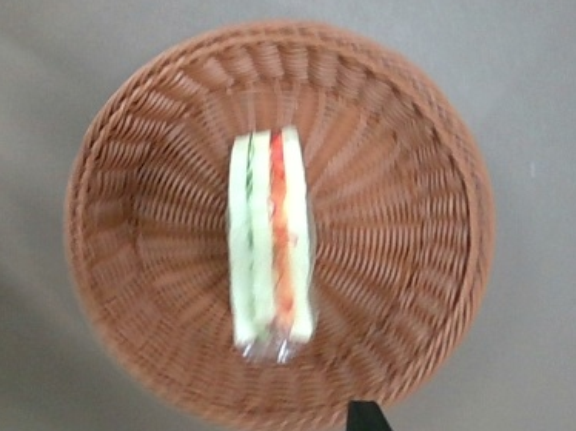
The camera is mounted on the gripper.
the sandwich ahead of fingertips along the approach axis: 20.9 centimeters.
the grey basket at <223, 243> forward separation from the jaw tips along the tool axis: Not visible.
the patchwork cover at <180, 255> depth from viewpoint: Patchwork cover not found.
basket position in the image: <399, 333>
